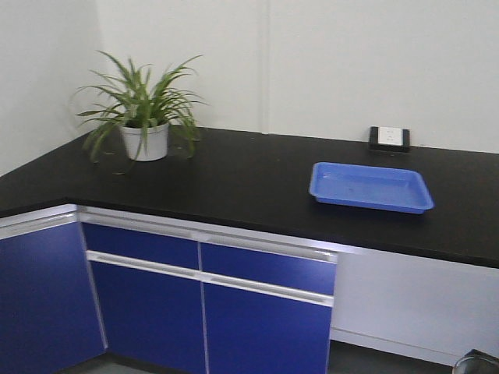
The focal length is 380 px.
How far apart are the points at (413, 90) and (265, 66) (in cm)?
57.1
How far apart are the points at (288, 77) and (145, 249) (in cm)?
86.1
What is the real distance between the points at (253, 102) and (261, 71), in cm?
13.3
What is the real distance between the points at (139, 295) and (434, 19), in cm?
136.0
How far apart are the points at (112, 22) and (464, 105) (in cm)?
142.1
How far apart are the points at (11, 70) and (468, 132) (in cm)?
165.1
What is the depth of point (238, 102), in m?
1.60
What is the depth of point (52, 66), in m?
1.51
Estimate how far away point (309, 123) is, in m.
1.57
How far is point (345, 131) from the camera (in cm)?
155.4
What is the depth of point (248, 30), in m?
1.48
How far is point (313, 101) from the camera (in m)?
1.53
